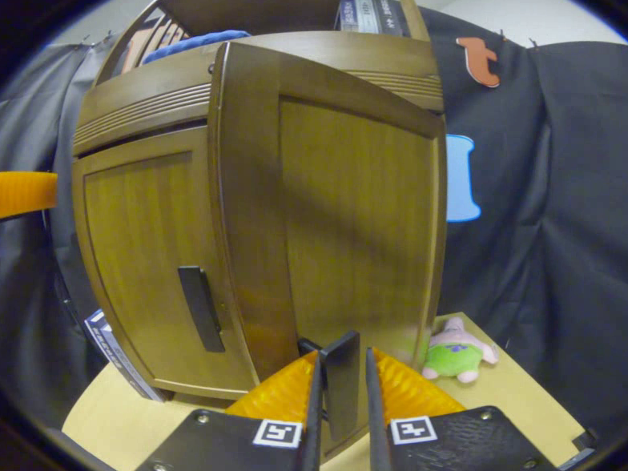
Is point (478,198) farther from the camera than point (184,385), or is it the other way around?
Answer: point (478,198)
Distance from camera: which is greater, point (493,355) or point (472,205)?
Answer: point (472,205)
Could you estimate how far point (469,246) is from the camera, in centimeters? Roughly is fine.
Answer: 74 cm
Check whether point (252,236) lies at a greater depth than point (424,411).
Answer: yes
